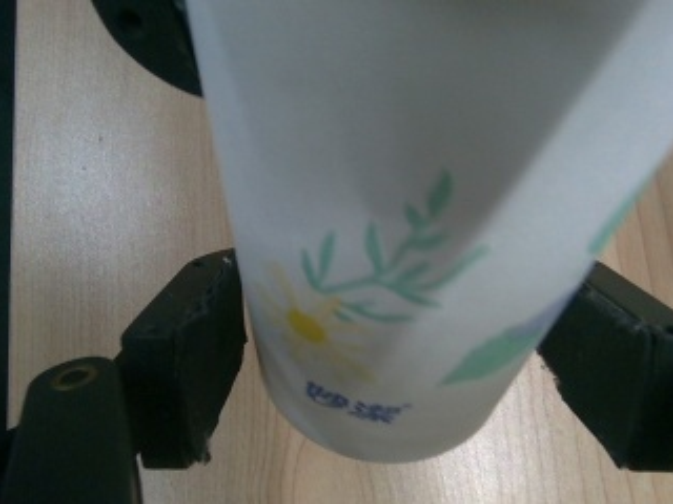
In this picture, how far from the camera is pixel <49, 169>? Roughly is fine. 16cm
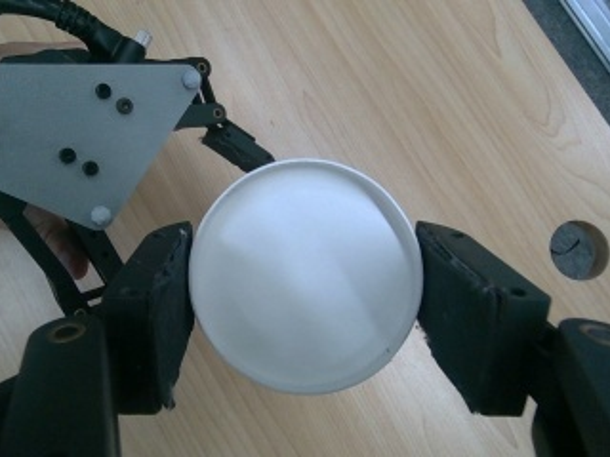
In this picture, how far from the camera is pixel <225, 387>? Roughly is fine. 31cm
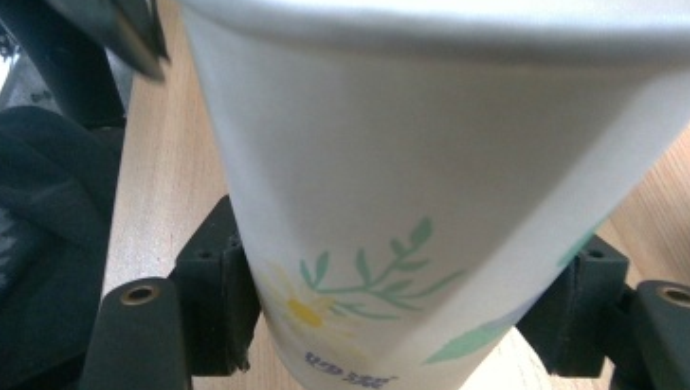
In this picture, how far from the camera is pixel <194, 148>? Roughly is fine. 21cm
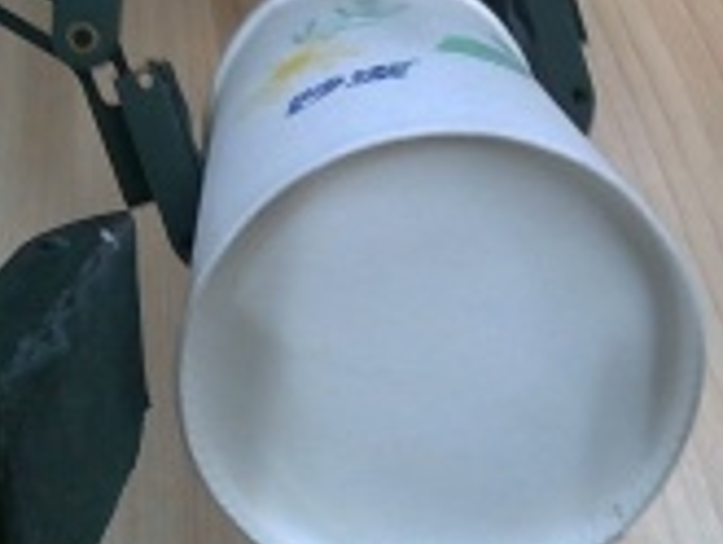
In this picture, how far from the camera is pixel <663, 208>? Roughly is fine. 23cm
